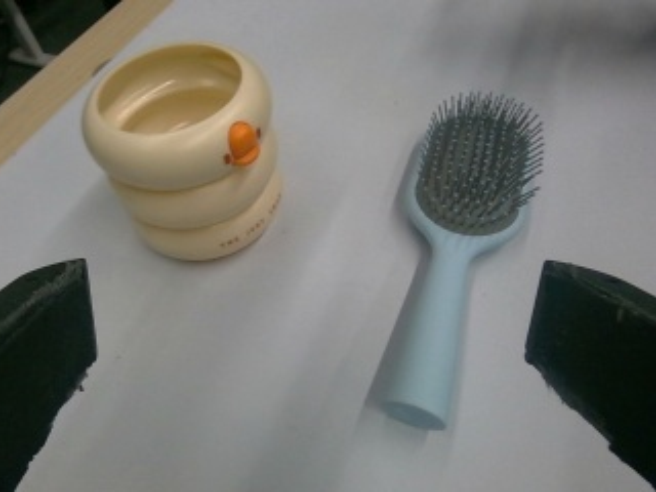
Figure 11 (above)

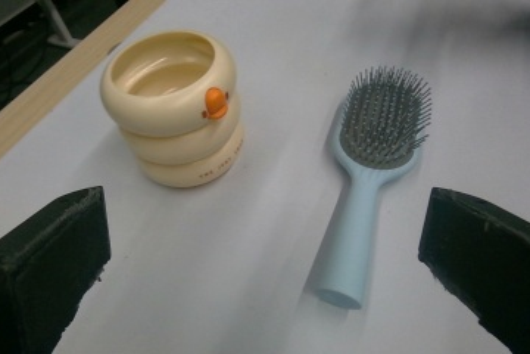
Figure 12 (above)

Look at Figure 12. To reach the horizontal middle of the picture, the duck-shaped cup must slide right.
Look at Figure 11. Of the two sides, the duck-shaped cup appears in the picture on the left.
